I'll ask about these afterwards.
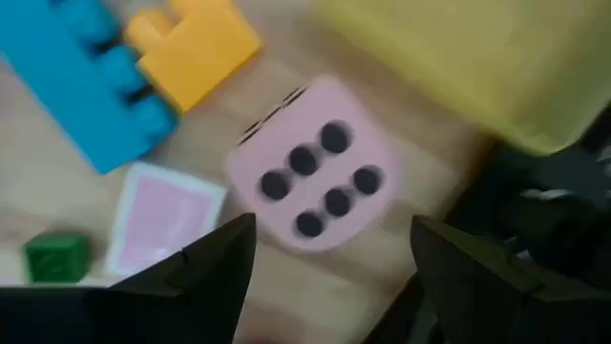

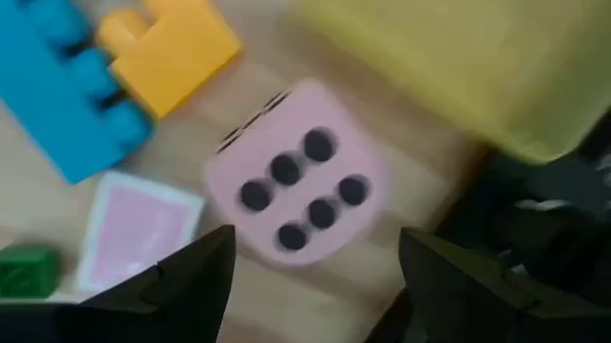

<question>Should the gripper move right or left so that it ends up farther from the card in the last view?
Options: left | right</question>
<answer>right</answer>
